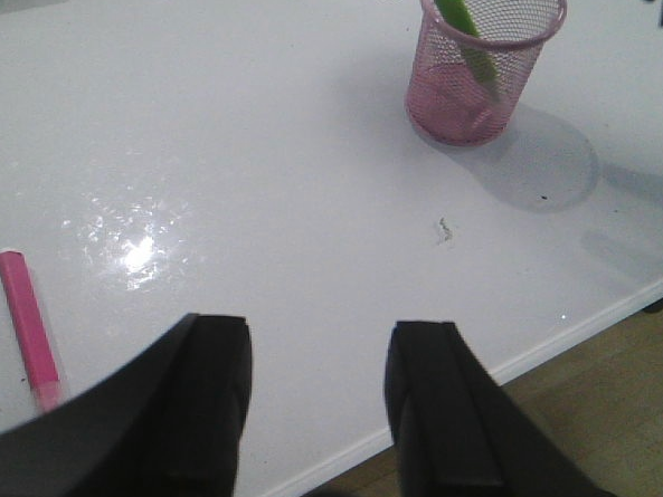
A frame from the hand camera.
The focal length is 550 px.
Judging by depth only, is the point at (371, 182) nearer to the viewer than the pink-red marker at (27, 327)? nope
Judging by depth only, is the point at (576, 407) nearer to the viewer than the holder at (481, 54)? nope
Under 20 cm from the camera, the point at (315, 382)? nope
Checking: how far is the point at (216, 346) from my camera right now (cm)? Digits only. 10.3
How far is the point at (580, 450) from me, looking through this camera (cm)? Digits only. 96.9
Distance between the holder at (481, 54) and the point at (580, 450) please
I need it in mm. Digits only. 863
